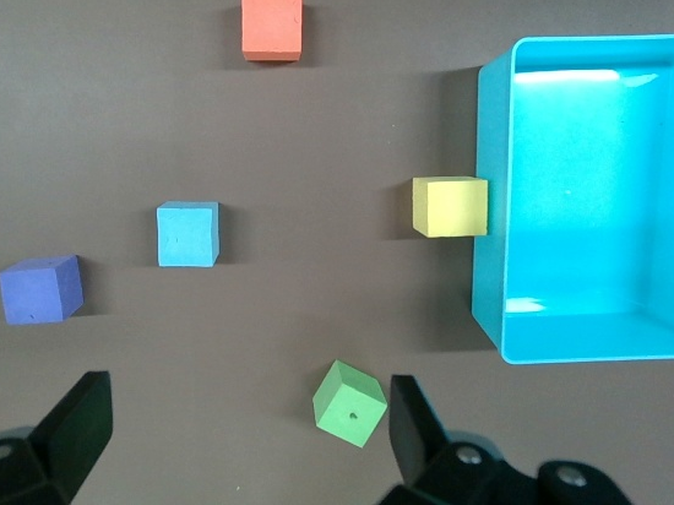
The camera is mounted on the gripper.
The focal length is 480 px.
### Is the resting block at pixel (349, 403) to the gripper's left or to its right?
Hmm, right.

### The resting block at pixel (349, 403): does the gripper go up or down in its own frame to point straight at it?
The gripper should go down.

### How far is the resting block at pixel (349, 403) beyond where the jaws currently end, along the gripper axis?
Roughly 0.345 m.

